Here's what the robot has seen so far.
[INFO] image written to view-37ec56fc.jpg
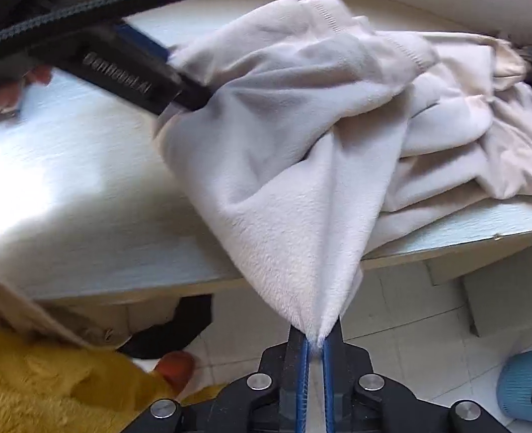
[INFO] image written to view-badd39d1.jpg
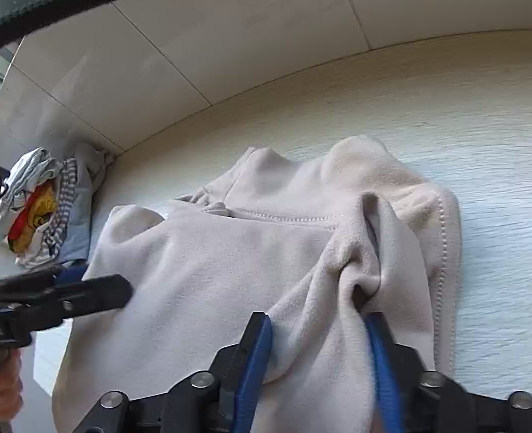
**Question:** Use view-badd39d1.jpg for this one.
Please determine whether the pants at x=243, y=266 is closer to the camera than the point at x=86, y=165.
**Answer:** yep

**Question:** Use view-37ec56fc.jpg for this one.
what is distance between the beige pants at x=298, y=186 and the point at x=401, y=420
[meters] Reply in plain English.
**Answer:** The Euclidean distance from the beige pants at x=298, y=186 to the point at x=401, y=420 measures 0.098 m.

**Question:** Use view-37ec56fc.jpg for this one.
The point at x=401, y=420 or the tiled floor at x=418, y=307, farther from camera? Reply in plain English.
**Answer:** Comparing the point at x=401, y=420 with the tiled floor at x=418, y=307, the object at greater depth is the tiled floor at x=418, y=307.

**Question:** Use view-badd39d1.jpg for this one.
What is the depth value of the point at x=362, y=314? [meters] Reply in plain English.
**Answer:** The camera sees the point at x=362, y=314 at a depth of 0.107 m.

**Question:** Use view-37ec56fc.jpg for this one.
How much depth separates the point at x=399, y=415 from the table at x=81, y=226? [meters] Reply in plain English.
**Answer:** Seen from the camera, the table at x=81, y=226 lies further off than the point at x=399, y=415 by about 0.123 m.

